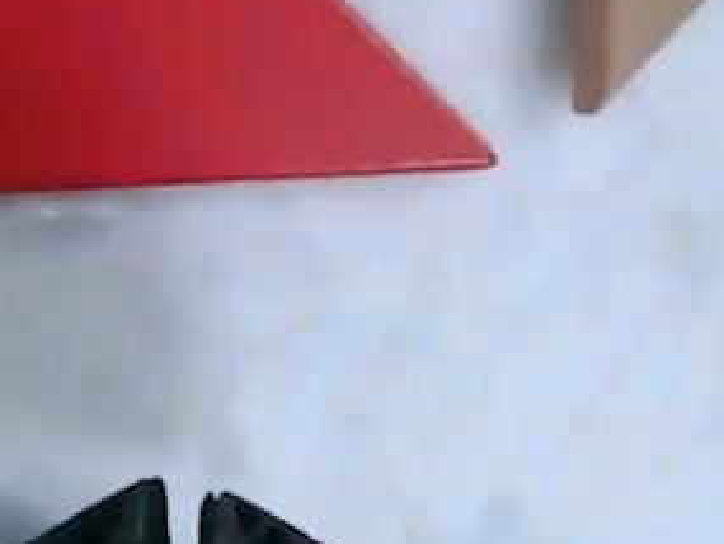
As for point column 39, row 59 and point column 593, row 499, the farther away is point column 593, row 499.
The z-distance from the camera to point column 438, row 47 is 12.6 cm.
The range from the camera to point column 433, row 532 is 13.7 cm.
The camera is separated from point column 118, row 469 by 12.9 cm.
